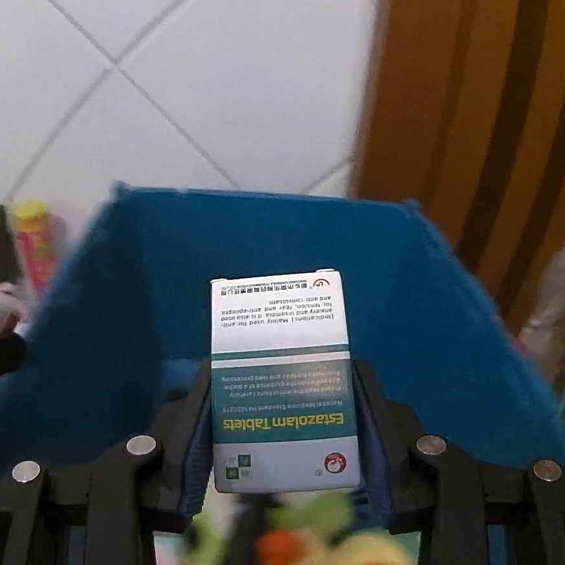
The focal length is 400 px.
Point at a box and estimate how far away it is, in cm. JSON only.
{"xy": [284, 379], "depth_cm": 9.6}
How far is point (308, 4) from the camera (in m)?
0.56
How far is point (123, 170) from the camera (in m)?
0.68
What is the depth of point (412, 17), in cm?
48.7
